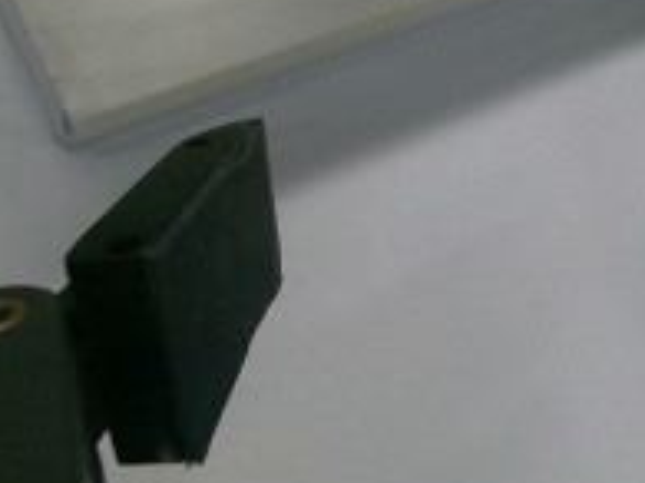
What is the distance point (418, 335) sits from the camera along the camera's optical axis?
0.672 ft

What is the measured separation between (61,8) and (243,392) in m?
0.146

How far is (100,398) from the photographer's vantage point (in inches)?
3.32

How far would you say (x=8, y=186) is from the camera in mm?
231

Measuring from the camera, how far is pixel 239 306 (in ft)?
0.324

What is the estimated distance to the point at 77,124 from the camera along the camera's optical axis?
0.230m

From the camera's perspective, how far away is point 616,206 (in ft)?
0.747

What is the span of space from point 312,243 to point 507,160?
0.238 feet

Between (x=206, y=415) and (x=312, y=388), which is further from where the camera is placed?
(x=312, y=388)

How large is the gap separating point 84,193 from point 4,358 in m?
0.164

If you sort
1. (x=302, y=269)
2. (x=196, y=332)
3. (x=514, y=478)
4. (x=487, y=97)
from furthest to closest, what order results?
(x=487, y=97)
(x=302, y=269)
(x=514, y=478)
(x=196, y=332)

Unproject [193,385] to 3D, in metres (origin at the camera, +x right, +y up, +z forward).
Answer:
(-0.014, -0.016, 0.086)

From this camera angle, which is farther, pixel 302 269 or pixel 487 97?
pixel 487 97

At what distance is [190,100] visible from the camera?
0.240 m

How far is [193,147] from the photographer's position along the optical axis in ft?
0.340

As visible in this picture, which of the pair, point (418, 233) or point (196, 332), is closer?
point (196, 332)

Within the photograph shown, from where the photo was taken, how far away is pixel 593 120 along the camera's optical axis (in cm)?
24.7

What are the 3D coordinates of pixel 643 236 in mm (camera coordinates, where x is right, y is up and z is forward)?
(105, 1, 221)

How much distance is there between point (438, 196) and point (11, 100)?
0.140m

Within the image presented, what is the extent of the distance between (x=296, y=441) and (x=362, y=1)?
15.4 cm

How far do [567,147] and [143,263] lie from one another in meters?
0.196

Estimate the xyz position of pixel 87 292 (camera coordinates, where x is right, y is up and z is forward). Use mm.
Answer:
(-23, -5, 80)

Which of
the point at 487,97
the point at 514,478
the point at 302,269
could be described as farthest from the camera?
the point at 487,97
